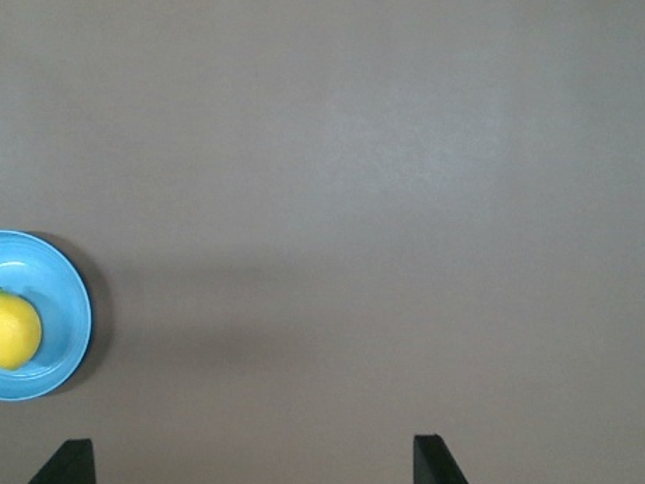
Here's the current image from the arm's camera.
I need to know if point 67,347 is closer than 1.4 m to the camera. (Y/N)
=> Y
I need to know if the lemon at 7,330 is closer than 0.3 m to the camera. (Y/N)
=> N
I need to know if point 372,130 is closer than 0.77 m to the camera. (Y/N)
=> Y
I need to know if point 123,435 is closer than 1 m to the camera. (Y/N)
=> Y
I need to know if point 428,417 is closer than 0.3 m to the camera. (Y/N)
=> N
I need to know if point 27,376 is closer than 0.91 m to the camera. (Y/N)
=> Y
